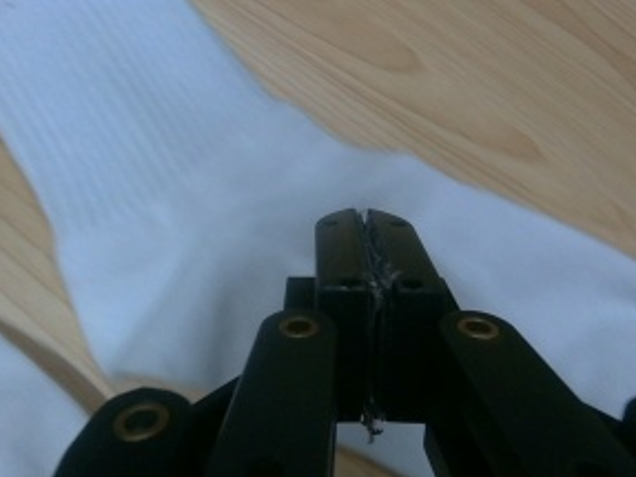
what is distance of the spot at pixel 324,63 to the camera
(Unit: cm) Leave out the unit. 15.8
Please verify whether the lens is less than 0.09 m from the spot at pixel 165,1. no
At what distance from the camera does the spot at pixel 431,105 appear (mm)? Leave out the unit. 159
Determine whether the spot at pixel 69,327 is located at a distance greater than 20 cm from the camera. no
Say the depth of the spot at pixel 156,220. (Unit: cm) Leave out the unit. 13.6
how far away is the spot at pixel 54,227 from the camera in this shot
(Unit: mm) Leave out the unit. 131
